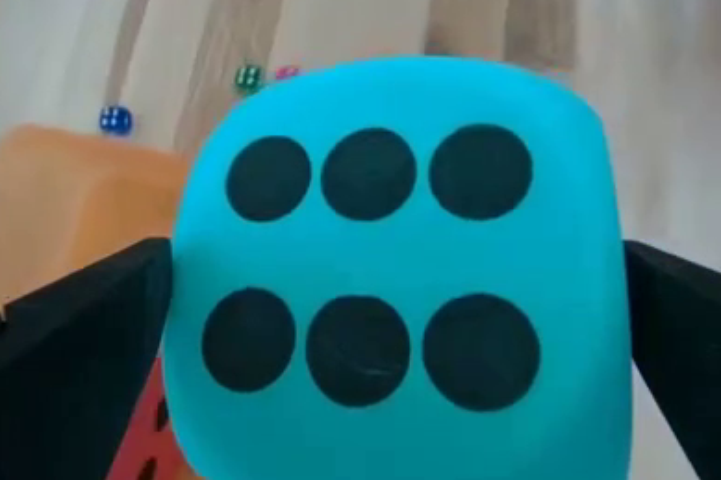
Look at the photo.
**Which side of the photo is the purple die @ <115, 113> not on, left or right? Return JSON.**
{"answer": "right"}

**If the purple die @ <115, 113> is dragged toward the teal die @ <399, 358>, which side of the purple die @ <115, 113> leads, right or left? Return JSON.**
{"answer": "right"}

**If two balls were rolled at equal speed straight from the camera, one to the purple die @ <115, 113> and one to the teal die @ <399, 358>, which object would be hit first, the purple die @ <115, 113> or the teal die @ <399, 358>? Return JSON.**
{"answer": "the teal die"}

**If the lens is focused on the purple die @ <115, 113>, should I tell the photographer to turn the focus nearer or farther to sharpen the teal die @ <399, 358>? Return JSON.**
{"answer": "nearer"}

